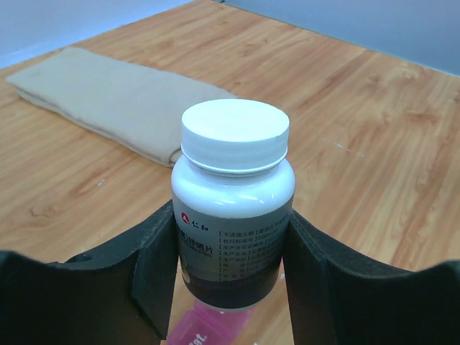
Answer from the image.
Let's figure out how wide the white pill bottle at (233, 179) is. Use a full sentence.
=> The white pill bottle at (233, 179) has a width of 0.044 m.
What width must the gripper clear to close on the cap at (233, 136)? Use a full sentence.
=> The cap at (233, 136) has a width of 0.035 m.
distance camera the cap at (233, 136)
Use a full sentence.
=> In this image, the depth of the cap at (233, 136) is roughly 0.087 m.
